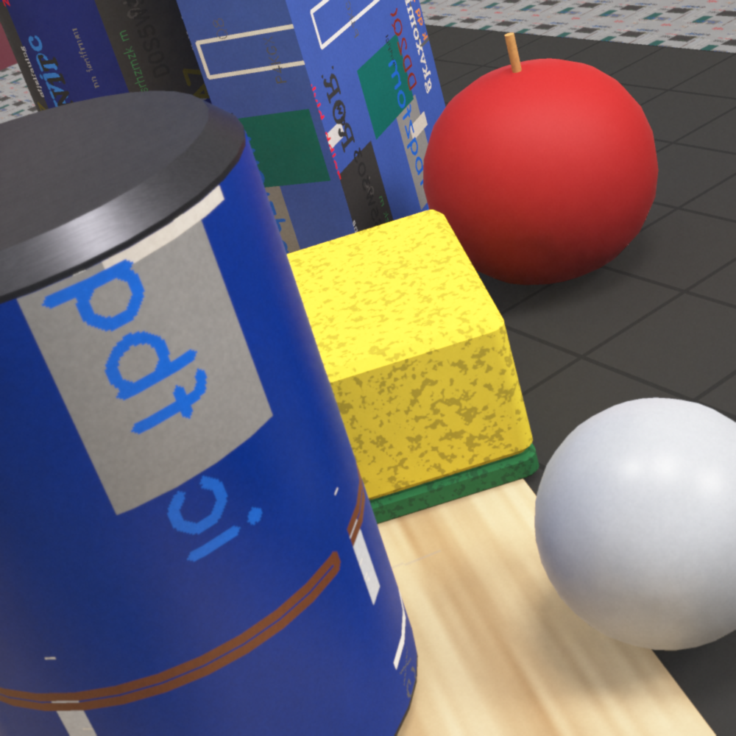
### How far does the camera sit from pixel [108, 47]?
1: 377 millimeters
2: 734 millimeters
1: 377 millimeters

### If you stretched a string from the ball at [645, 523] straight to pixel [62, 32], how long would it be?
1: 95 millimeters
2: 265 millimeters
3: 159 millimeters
2: 265 millimeters

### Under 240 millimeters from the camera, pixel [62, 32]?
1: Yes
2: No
2: No

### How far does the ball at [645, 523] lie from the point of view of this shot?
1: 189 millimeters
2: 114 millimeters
1: 189 millimeters

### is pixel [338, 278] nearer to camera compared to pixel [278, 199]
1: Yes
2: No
1: Yes

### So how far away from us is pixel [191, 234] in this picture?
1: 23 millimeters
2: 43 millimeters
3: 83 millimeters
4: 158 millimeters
4: 158 millimeters

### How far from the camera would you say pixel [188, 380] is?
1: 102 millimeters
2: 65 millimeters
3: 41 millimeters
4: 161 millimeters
4: 161 millimeters

